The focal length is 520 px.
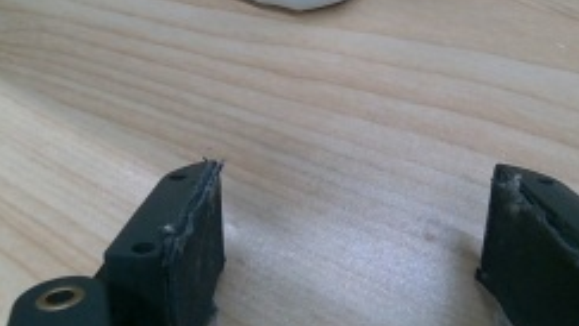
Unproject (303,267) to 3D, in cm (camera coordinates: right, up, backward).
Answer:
(0.3, -2.2, -10.7)

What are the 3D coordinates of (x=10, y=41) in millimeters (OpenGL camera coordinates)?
(-75, 33, -145)

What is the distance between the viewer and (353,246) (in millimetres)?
109

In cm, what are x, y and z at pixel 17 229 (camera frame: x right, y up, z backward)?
(-5.9, -1.5, -11.5)

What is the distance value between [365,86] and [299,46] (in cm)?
2.2

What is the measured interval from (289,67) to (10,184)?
7.2cm

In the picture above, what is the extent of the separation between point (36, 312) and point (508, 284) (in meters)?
0.07

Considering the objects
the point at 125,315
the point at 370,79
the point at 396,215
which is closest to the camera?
the point at 125,315

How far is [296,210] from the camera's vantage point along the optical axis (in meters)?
0.11

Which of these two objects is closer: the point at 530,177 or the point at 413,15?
the point at 530,177

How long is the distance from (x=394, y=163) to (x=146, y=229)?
0.217 feet

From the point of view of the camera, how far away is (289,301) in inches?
4.09

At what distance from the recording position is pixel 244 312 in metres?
0.10

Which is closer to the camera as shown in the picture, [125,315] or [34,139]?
[125,315]

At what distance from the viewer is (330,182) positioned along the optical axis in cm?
11.8

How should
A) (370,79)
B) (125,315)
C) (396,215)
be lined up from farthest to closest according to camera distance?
(370,79) > (396,215) > (125,315)

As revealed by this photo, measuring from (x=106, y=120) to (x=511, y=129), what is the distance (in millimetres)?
99

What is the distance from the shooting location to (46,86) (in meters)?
0.14

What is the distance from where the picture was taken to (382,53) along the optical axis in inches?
5.41

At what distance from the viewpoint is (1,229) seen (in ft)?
0.38

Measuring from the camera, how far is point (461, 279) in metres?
0.10

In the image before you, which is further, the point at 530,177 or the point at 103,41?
the point at 103,41

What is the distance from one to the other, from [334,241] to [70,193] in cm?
6.1
